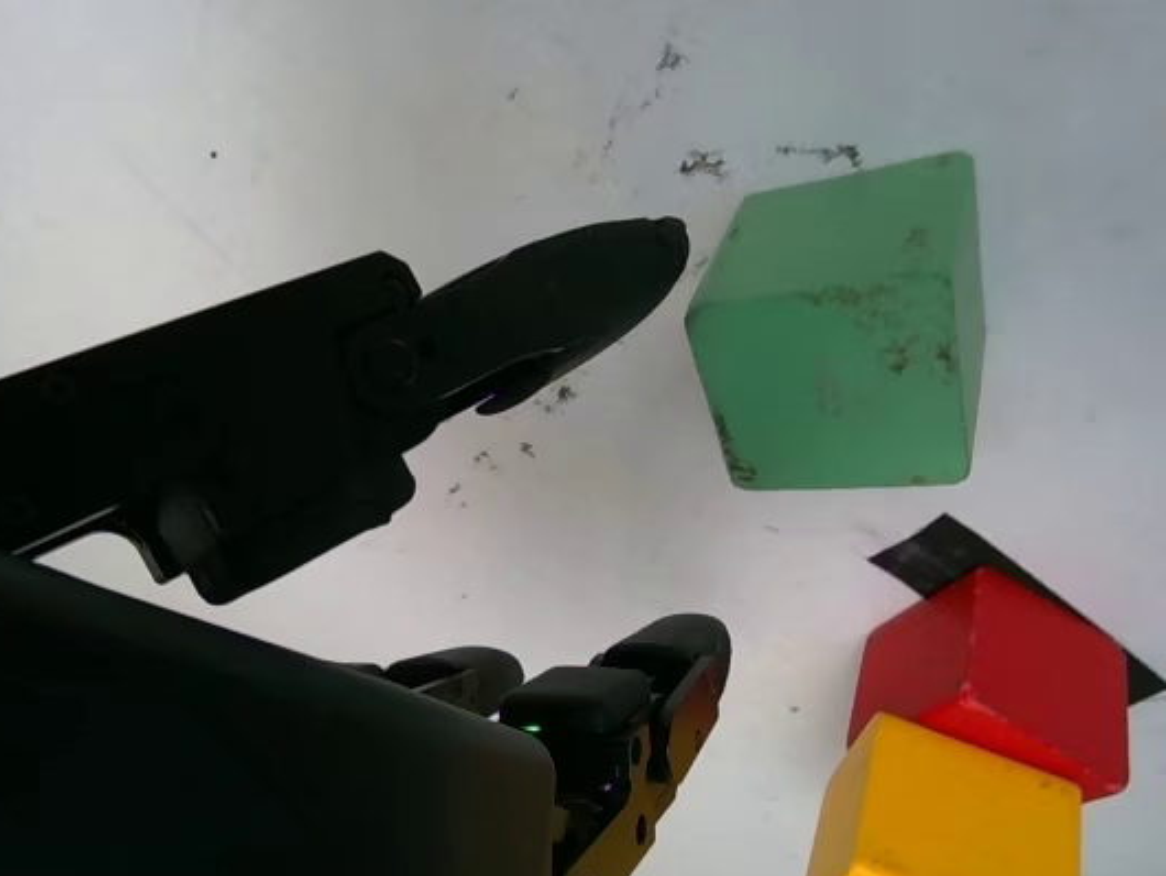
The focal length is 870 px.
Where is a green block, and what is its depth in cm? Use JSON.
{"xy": [837, 320], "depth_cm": 15.5}
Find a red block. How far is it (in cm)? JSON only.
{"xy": [993, 665], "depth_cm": 21.9}
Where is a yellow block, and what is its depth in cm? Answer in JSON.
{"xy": [949, 846], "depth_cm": 20.2}
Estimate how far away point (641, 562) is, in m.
0.303
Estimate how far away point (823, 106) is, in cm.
17.7
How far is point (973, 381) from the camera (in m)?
0.168
